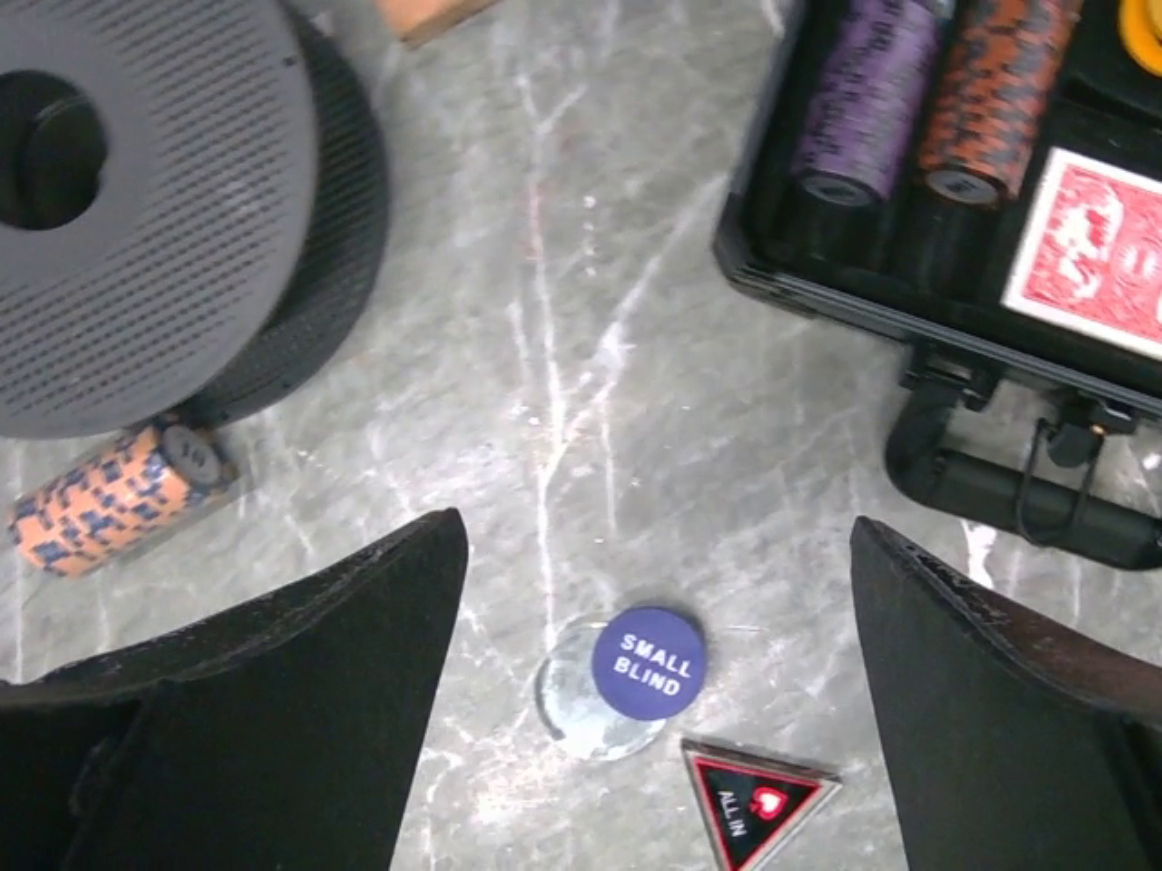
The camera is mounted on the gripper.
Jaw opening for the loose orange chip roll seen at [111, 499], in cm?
4.2 centimeters.
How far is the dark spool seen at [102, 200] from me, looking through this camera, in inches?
10.5 inches.
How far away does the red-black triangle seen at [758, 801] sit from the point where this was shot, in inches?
13.2 inches.
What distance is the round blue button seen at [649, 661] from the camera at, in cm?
32.5 centimeters.
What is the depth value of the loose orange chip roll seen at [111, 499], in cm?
29.8 centimeters.
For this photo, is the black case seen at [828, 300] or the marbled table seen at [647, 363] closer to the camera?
The black case.
